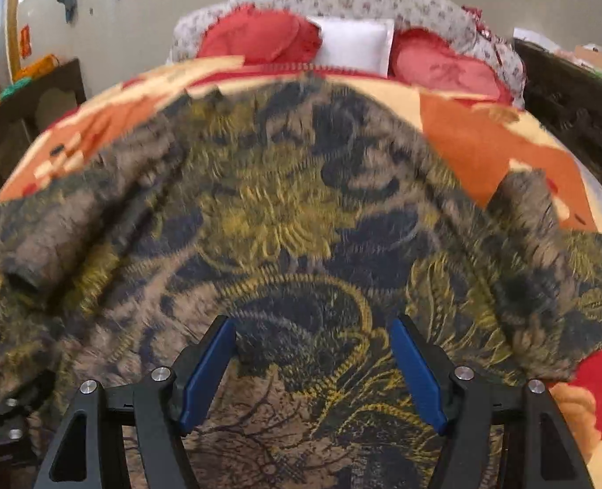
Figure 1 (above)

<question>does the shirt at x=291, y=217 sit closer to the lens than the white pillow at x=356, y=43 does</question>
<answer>yes</answer>
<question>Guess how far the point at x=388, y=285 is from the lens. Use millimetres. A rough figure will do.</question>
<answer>I'd estimate 142 mm.</answer>
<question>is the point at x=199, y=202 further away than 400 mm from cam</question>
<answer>no</answer>
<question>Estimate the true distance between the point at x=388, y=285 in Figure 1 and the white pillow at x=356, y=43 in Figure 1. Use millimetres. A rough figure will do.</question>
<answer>About 754 mm.</answer>
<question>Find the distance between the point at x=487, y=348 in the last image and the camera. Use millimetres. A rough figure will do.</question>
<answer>Roughly 116 mm.</answer>
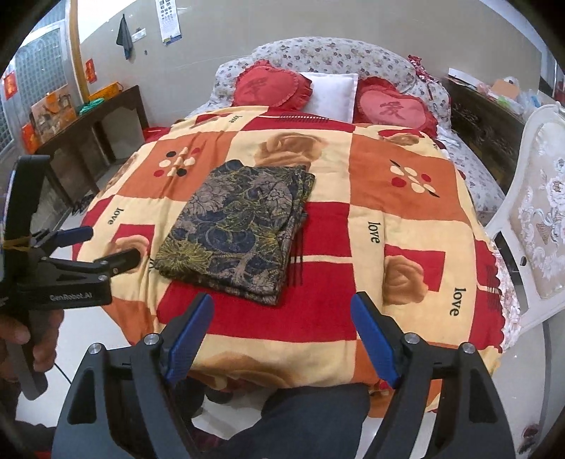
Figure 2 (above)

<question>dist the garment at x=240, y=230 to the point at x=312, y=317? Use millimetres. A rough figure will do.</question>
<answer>The distance is about 172 mm.</answer>
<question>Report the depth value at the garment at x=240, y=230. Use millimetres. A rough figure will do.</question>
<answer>Close to 338 mm.</answer>
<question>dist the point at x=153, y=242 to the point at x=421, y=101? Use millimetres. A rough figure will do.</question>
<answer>roughly 1209 mm</answer>
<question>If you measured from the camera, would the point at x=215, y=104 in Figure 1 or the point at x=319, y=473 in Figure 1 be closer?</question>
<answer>The closer one is the point at x=319, y=473 in Figure 1.</answer>
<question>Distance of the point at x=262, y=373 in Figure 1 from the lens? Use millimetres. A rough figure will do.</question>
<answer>113 mm or so.</answer>
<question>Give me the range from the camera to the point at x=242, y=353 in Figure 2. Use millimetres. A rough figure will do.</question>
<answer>Roughly 242 mm.</answer>
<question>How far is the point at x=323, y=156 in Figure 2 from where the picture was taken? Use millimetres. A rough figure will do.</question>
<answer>Looks like 467 mm.</answer>
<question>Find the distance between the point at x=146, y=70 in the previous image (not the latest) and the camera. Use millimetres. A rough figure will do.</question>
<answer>I'd estimate 1086 mm.</answer>
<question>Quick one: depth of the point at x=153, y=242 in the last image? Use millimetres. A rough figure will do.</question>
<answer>364 mm from the camera.</answer>
